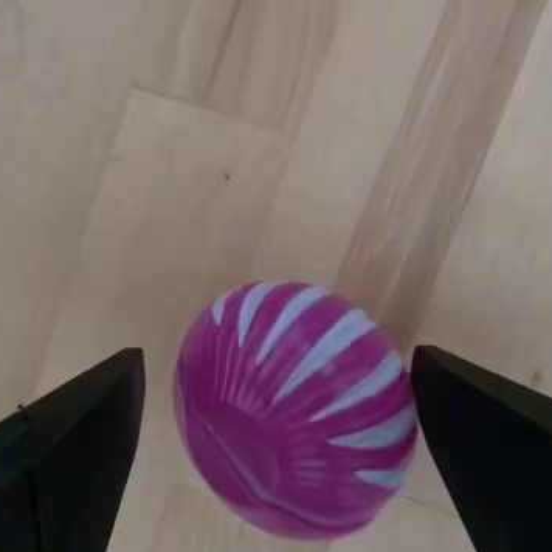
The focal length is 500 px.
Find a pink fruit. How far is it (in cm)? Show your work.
Pixel: (293, 394)
Edge pixels: (207, 309), (381, 505)
Size in the image = √((381 - 207)² + (505 - 309)²) = 262 px
Real size ≈ 5.3 cm
Depth = focal length · real size / size in the image = 500 · 5.3 / 262 = 10.1 cm
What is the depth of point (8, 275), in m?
0.14
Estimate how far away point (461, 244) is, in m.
0.13
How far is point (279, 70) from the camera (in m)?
0.13
